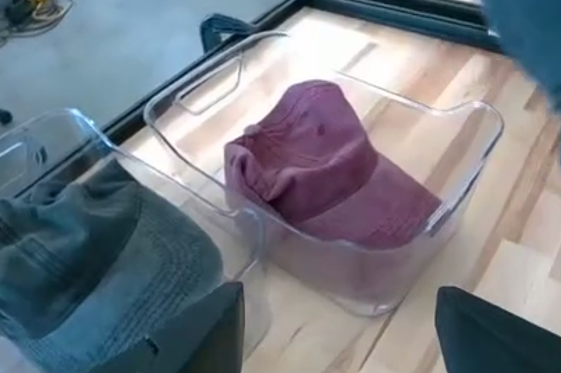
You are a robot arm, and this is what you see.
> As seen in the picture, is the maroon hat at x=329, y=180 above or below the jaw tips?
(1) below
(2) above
(2)
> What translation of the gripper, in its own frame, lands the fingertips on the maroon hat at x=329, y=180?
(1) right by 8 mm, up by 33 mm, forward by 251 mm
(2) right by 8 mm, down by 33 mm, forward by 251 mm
(2)
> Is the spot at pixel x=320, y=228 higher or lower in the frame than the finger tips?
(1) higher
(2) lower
(1)
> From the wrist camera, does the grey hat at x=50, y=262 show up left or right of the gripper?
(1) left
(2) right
(1)
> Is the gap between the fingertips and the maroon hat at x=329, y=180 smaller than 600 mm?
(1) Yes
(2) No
(1)
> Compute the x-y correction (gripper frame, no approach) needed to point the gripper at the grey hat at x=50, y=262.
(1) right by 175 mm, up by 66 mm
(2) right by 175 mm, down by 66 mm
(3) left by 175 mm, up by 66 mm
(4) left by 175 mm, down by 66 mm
(4)
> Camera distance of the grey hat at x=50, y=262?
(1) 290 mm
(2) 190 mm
(1)
